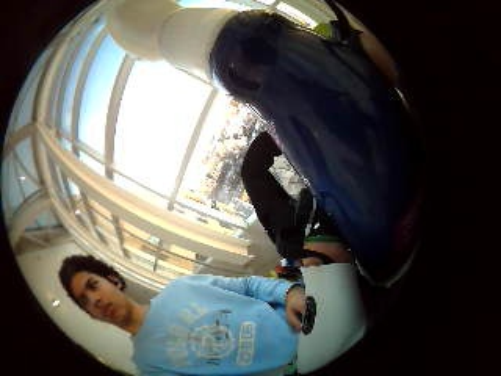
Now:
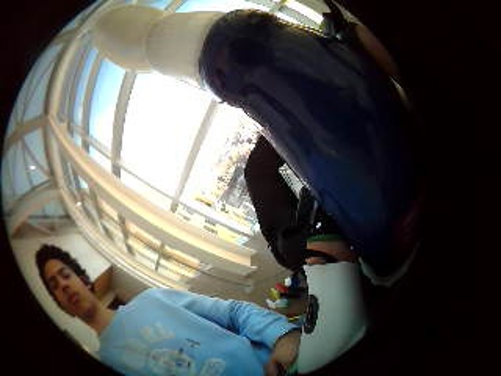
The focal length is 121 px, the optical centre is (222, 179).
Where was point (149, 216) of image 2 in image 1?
[149, 217]
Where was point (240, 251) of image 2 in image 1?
[237, 242]
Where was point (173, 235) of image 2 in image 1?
[174, 233]
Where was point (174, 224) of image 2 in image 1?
[174, 223]
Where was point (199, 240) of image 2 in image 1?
[199, 235]
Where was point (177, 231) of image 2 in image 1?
[177, 228]
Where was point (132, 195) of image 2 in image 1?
[129, 197]
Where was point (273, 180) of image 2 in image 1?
[265, 177]
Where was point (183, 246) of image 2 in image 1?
[185, 242]
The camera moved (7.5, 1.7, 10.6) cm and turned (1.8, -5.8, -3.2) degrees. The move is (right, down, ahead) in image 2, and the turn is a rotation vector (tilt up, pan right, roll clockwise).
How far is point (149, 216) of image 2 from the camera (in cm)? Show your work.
In image 1: (149, 217)
Lens distortion: too large to triangulate
Depth: about 117.1 cm
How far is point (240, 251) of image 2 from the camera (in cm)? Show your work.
In image 1: (237, 242)
Lens distortion: too large to triangulate
Depth: about 132.0 cm
